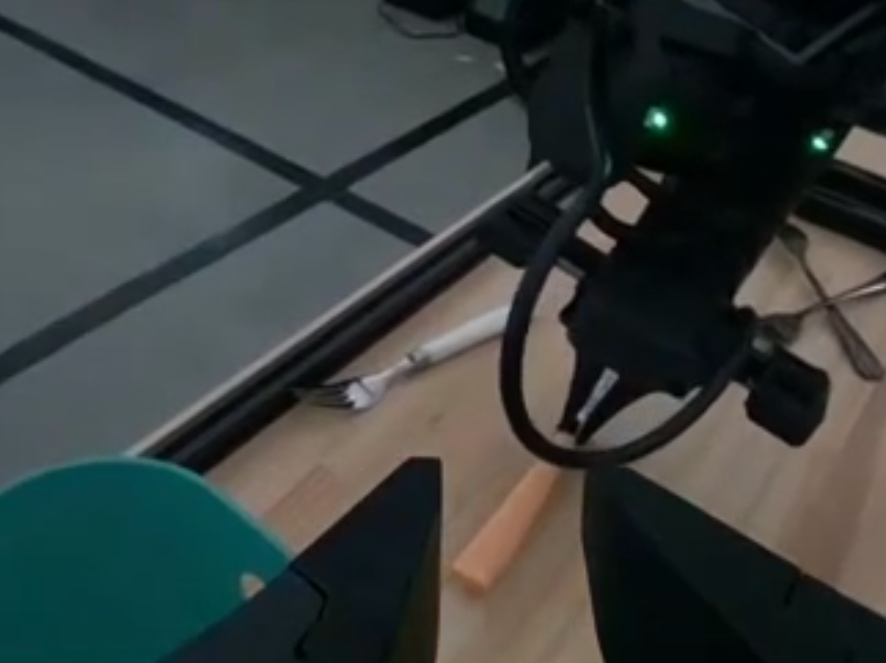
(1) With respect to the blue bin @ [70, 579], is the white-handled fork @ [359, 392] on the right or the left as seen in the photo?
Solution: right
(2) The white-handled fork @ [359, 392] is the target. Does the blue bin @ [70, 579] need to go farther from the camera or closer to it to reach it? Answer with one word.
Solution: farther
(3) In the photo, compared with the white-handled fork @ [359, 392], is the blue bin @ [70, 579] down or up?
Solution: down
